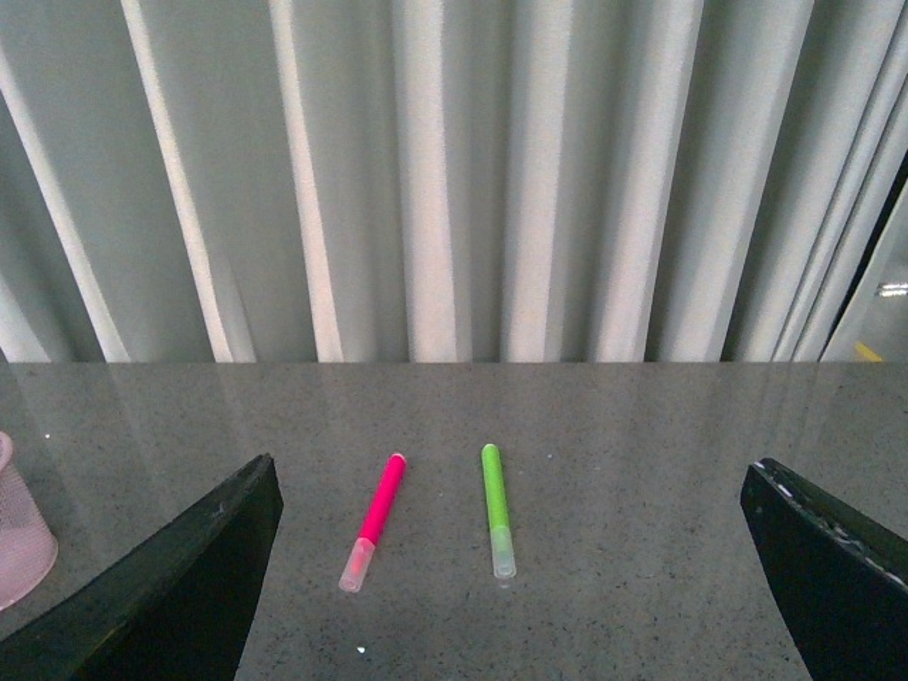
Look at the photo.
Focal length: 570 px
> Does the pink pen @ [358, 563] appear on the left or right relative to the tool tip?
Left!
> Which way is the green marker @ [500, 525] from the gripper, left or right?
Right, that's it.
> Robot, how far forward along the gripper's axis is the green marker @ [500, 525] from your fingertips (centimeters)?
Looks like 22.9 centimeters.
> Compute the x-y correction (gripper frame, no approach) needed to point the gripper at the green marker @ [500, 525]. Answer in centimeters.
Move 2.6 centimeters right and 26.4 centimeters down.
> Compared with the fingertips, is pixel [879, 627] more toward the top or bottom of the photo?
Pixel [879, 627] is closer to the bottom edge than the fingertips.
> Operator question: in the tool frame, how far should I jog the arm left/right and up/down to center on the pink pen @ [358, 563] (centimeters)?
You'd move 7.8 centimeters left and 26.6 centimeters down.
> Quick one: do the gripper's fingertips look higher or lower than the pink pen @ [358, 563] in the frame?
The gripper's fingertips are higher in the frame.
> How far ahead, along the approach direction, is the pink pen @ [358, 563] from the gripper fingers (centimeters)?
19.5 centimeters along the approach axis.
